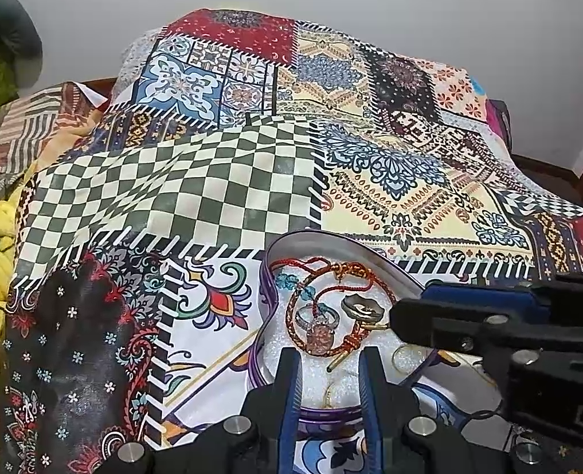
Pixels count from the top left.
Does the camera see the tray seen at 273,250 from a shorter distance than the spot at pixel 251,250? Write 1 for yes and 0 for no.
1
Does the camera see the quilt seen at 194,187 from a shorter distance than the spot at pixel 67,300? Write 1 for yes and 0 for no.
0
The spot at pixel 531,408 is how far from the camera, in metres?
About 0.059 m
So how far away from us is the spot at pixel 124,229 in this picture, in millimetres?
About 188 mm
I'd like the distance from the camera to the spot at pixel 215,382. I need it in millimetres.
About 153 mm
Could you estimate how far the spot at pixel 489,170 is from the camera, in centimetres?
About 51.3 cm
